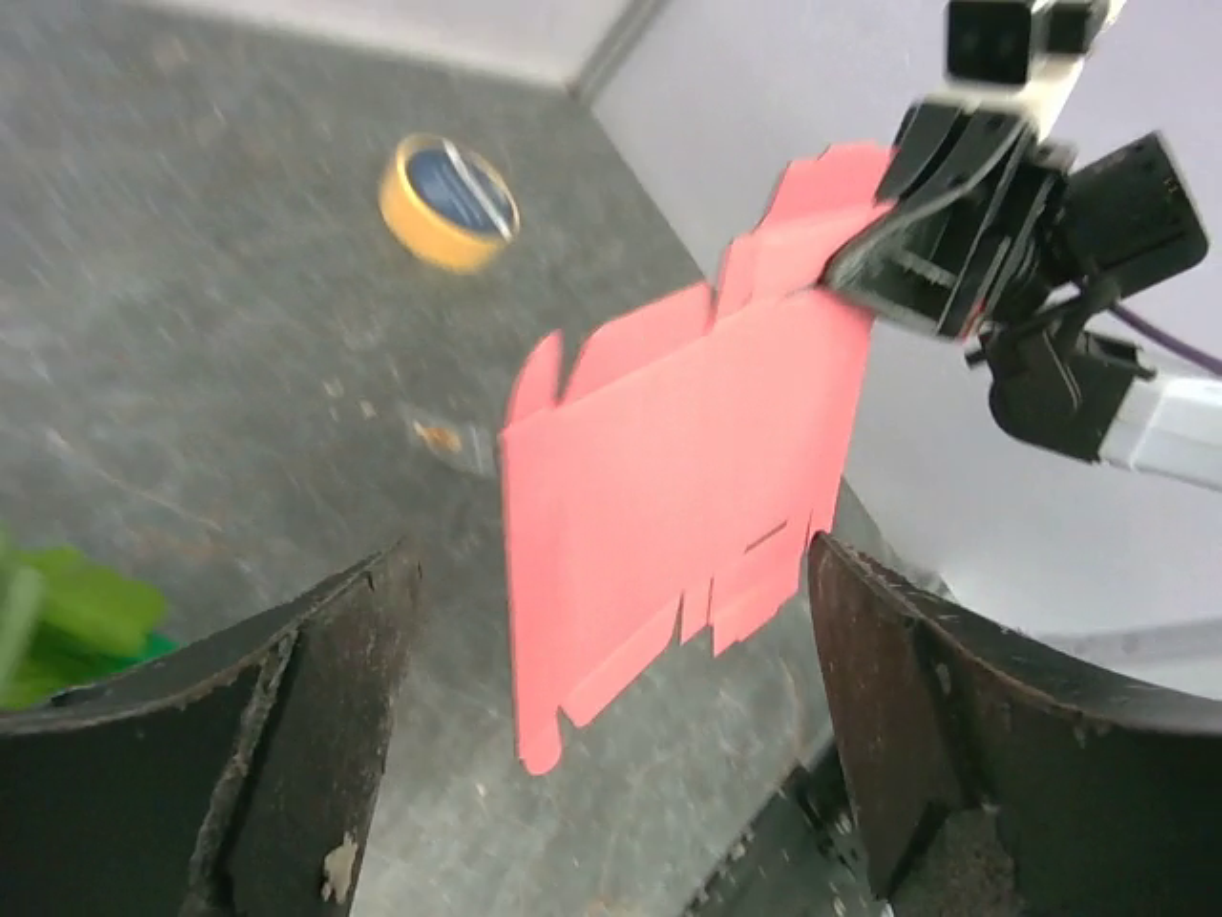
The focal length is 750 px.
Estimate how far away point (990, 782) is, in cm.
7.9
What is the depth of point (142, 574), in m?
0.34
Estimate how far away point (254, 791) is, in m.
0.08
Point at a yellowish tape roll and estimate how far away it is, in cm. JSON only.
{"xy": [447, 205], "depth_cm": 55.7}
